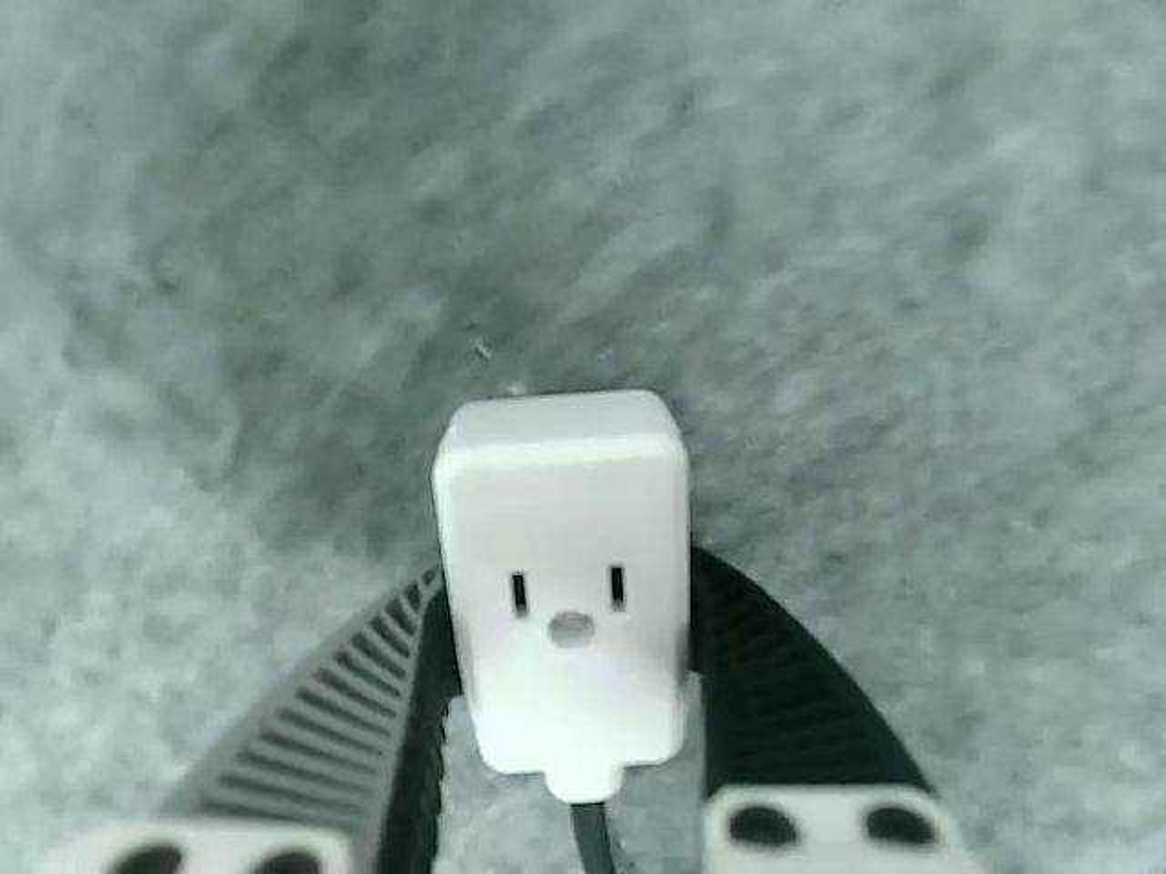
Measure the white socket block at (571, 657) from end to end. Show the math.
Real size ≈ 6.0 cm
Endpoints: (555, 395), (580, 802)
Apparent size = √((580 − 555)² + (802 − 395)²) = 408 px
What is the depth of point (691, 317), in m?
0.107
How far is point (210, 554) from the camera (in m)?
0.124
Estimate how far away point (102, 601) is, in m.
0.128
